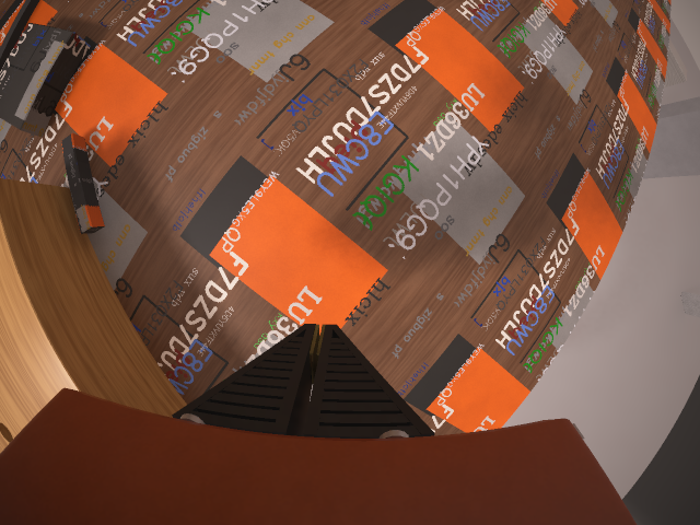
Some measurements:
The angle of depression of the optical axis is 79°.
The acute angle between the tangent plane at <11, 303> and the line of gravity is 90°.
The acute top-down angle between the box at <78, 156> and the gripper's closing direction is 69°.
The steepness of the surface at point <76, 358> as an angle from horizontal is 90°.
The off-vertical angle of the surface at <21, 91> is 90°.
